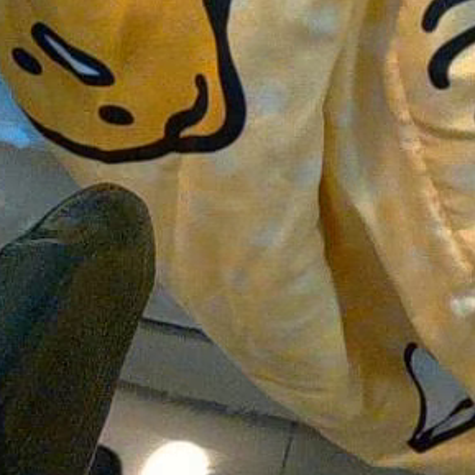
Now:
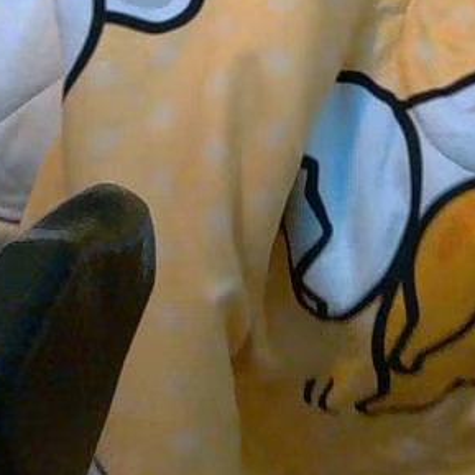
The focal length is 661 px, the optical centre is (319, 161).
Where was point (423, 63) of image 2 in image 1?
out of view
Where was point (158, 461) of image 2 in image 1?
out of view
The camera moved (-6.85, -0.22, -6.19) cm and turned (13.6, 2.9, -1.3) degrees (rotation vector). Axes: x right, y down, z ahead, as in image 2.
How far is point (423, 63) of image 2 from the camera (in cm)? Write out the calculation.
Same point in image 1: out of view, so can't triangulate
Depth ≈ 30.5 cm
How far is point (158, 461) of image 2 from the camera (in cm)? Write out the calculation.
Same point in image 1: out of view, so can't triangulate
Depth ≈ 28.0 cm
